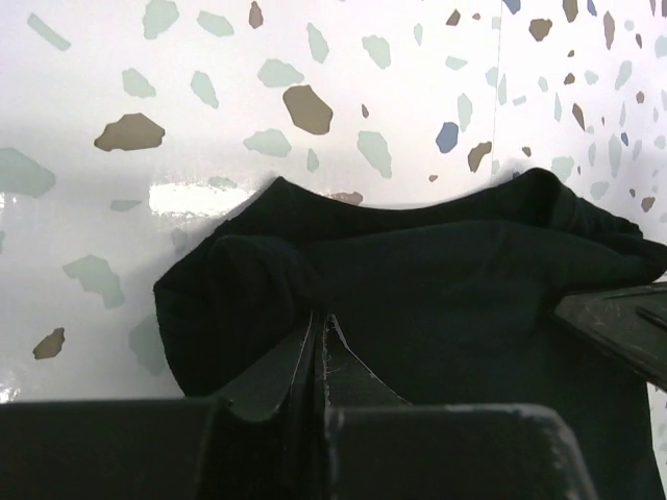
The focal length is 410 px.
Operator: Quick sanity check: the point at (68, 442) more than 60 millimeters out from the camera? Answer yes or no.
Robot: No
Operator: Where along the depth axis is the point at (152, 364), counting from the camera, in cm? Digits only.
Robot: 13.4
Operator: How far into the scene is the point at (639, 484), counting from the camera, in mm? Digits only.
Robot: 248
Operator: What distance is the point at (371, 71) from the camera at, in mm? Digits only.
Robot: 164
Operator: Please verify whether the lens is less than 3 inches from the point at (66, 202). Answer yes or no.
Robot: No
